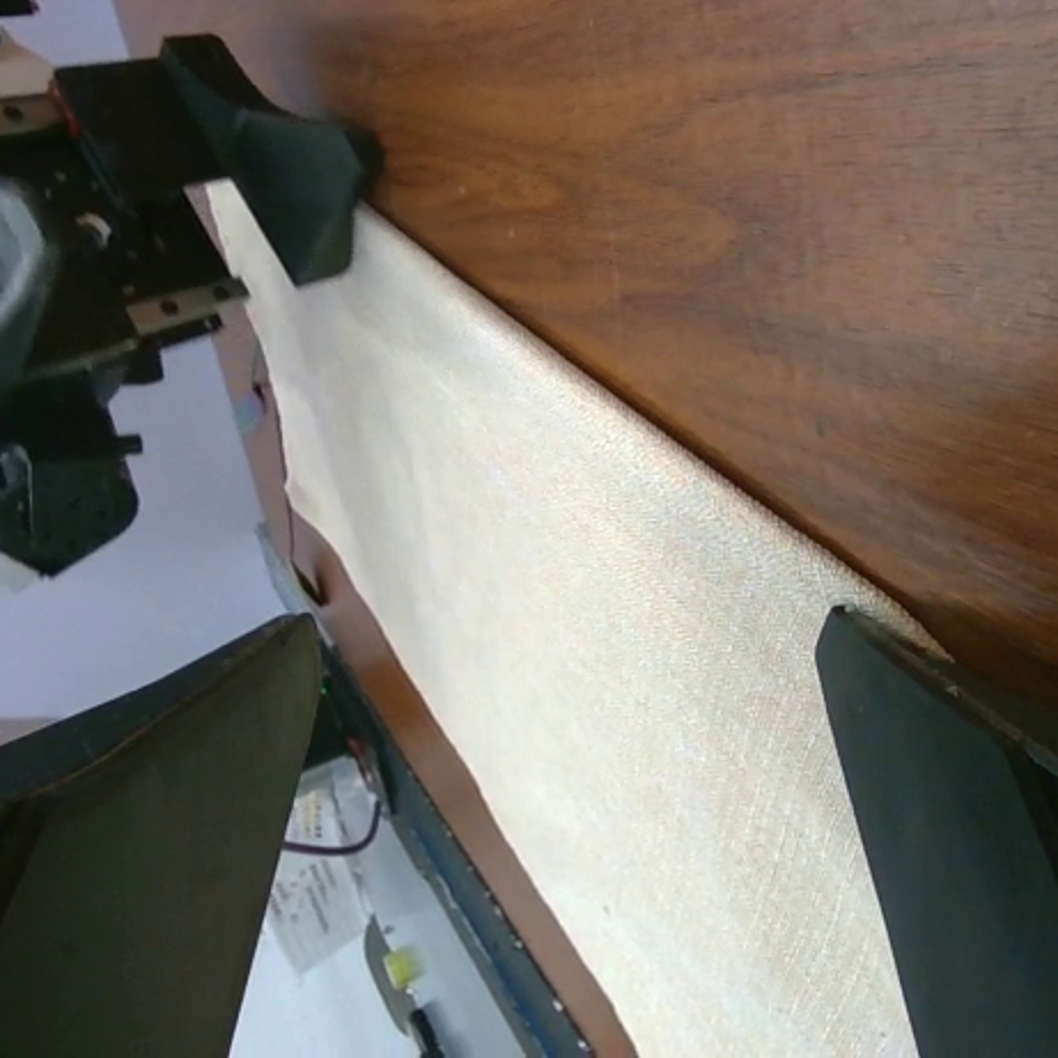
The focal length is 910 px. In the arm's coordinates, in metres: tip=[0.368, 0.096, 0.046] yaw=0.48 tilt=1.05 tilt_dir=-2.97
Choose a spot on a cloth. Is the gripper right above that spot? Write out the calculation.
Cloth: at (602, 620)
Where the gripper would land: (754, 555)
Gap right in the picture ~ -0.054 m
Gap up in the picture ~ -0.056 m
Picture right, in the arm's axes = (cos(yaw), sin(yaw)) = (cos(0.48), sin(0.48)) = (0.887, 0.462)
Picture up, in the arm's axes = (-sin(yaw), cos(yaw)) = (-0.462, 0.887)
Move = gap right * picture right + gap up * picture up = -0.054 * (0.887, 0.462) + (-0.056) * (-0.462, 0.887) = (-0.022, -0.075) m
New position = tip + move = (0.368, 0.096) + (-0.022, -0.075) = (0.346, 0.021) m
Distance to move = sqrt((-0.022)**2 + (-0.075)**2) = 0.078 m
Lined up (within 0.02 m)? 0.078 >= 0.02, so no
